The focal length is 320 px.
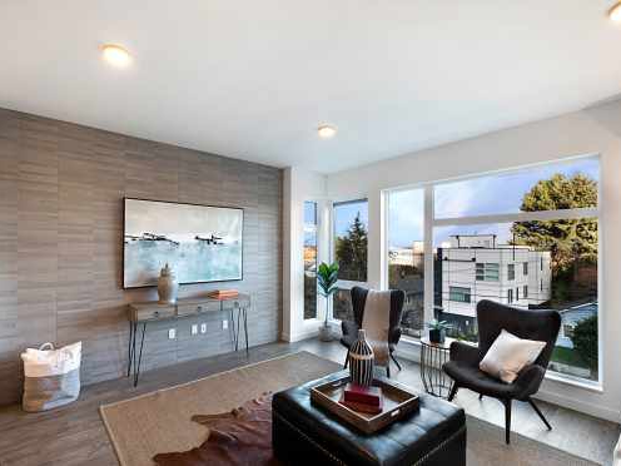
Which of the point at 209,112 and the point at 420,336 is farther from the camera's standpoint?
the point at 420,336

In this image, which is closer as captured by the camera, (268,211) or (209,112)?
(209,112)

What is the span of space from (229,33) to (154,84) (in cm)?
92

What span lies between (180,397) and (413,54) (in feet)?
11.3

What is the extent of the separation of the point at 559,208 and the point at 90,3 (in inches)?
160

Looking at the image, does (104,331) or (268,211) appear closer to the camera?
(104,331)

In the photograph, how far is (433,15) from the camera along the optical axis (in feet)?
5.78

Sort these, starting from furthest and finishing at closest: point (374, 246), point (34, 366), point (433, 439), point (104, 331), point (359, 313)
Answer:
point (374, 246) → point (359, 313) → point (104, 331) → point (34, 366) → point (433, 439)

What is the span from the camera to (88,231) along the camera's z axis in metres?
3.21

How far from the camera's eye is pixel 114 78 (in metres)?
2.28

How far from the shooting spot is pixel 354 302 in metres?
4.05

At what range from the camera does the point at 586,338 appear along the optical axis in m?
3.08

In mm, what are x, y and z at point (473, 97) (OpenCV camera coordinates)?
(1344, -1125, 2700)

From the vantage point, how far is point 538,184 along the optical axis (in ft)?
11.1

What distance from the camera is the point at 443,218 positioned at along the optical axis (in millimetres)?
4056

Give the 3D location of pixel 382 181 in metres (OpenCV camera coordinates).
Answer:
(1.02, -0.74, 4.59)

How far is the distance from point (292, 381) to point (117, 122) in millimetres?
3270

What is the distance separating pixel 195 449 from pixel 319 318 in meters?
3.35

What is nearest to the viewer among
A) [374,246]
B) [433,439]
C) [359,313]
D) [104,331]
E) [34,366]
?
[433,439]

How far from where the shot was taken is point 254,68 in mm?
2215

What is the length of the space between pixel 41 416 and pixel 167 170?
8.77 feet

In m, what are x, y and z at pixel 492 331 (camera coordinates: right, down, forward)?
(1.68, 0.91, 3.04)

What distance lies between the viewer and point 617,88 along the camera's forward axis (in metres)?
2.61
